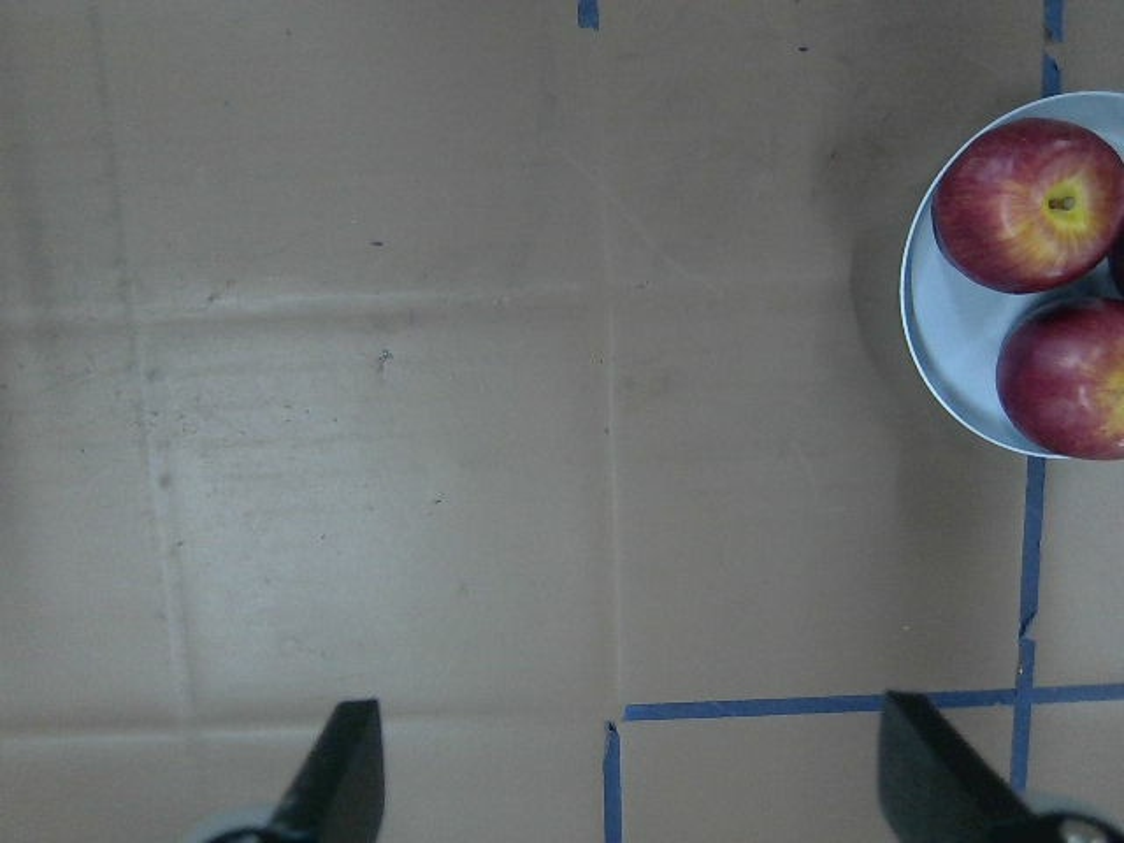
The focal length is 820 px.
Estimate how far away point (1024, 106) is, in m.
0.40
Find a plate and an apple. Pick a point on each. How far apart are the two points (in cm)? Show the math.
Plate: pixel (958, 320), depth: about 42.7 cm
Apple: pixel (1028, 202), depth: about 35.4 cm
Offset in the image plane: about 4.3 cm
Depth offset = 42.7 - 35.4 = 7.3 cm
Total distance = sqrt(offset in the image plane^2 + depth offset^2) = sqrt(4.3^2 + 7.3^2) = 8.5 cm
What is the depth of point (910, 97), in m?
0.42
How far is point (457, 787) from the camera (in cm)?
46.7
